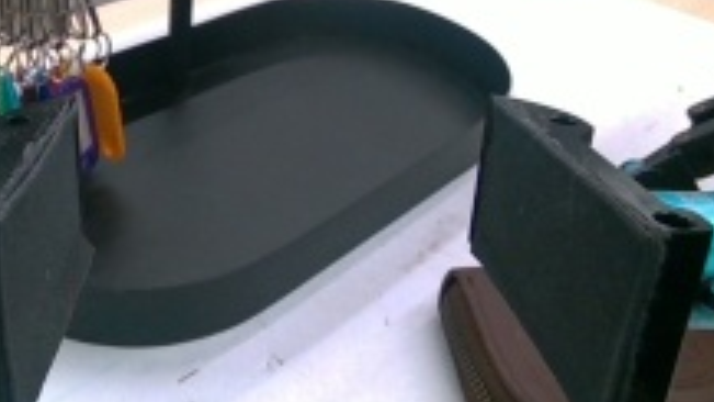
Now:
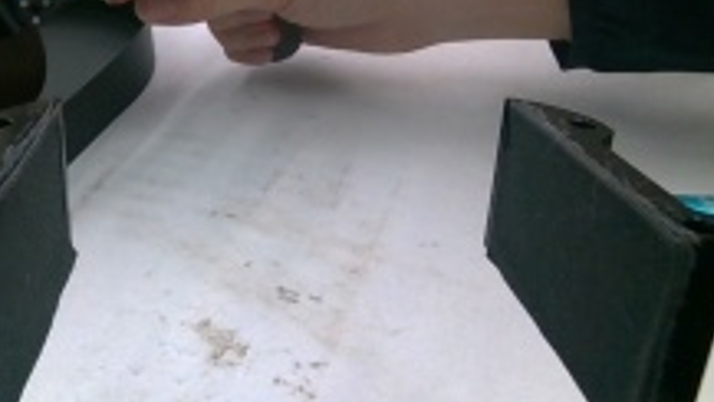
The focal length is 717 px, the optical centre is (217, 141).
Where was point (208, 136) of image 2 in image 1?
hidden
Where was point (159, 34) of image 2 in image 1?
hidden
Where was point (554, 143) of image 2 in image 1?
on the gripper
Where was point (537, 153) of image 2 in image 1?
on the gripper
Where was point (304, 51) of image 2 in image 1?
hidden
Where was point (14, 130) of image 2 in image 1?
on the gripper
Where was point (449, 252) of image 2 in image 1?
out of view
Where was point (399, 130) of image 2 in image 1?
out of view
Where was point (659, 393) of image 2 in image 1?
on the gripper
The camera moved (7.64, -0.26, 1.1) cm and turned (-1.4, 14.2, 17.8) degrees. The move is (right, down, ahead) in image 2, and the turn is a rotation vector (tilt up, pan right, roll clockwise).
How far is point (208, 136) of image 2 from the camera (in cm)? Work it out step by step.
Same point in image 1: hidden, so can't triangulate
Depth by eye ≈ 33.4 cm
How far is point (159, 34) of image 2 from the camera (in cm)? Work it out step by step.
Same point in image 1: hidden, so can't triangulate
Depth by eye ≈ 41.9 cm
